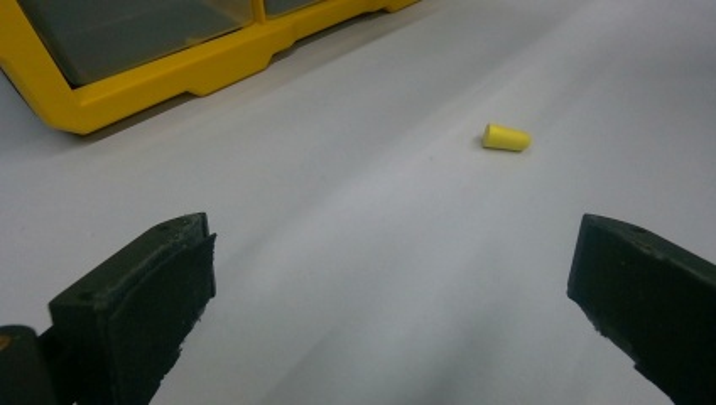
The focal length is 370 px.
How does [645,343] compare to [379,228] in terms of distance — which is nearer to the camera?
[645,343]

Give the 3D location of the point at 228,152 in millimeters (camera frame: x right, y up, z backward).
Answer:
(-71, 27, -200)

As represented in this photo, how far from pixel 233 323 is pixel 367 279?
0.055 metres

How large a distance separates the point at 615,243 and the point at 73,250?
0.192m

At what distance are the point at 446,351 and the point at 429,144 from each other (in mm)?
117

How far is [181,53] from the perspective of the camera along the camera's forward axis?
218 millimetres

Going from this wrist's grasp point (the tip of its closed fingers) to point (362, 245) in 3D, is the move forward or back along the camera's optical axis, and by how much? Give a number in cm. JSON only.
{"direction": "forward", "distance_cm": 5.0}

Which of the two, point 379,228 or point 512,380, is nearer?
point 512,380

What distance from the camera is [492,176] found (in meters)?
0.195

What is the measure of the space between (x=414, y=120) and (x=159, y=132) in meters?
0.150

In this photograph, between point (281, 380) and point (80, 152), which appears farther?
point (80, 152)

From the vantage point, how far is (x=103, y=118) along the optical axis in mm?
195

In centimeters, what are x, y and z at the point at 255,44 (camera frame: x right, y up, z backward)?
(-6.7, 10.4, -24.0)

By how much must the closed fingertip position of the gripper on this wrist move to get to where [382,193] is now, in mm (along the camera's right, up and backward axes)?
(3, 12, -71)

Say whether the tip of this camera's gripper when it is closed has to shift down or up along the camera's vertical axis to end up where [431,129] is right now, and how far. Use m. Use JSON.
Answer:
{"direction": "up", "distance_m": 0.052}

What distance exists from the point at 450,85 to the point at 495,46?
0.076 meters

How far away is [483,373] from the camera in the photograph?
13.0 cm

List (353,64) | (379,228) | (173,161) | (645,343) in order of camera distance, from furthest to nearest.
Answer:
(353,64)
(173,161)
(379,228)
(645,343)

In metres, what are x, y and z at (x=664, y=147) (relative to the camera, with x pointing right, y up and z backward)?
(0.183, 0.033, -0.217)

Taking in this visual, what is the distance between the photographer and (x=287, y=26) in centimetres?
25.1

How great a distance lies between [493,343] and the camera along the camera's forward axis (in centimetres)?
13.7

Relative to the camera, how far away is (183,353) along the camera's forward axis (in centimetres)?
13.0

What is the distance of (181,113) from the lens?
221 mm

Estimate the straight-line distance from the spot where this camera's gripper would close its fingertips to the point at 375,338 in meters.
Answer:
0.049

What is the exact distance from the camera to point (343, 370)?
12.9 centimetres

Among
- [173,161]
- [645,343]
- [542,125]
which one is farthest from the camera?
[542,125]

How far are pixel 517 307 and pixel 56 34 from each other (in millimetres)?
238
